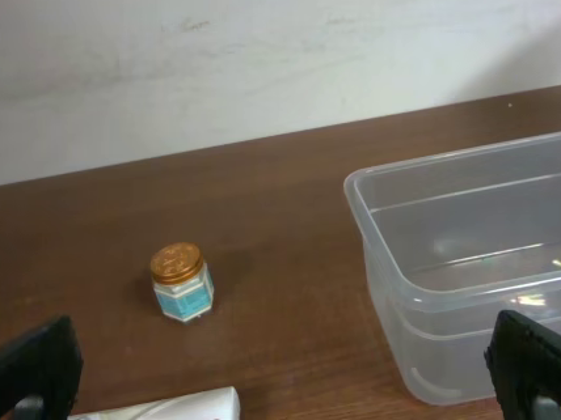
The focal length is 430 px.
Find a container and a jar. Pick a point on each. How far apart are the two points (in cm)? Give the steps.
Container: at (544, 225), depth ~ 34.0 cm
Jar: at (184, 288), depth ~ 31.5 cm
Offset in the image plane ~ 28.7 cm
Depth offset = 34.0 - 31.5 = 2.5 cm
Straight-line distance = sqrt(offset in the image plane**2 + depth offset**2) = sqrt(28.7**2 + 2.5**2) = 28.8 cm
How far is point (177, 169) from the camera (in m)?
0.57
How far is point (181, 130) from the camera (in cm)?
60.4
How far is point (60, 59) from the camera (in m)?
0.54
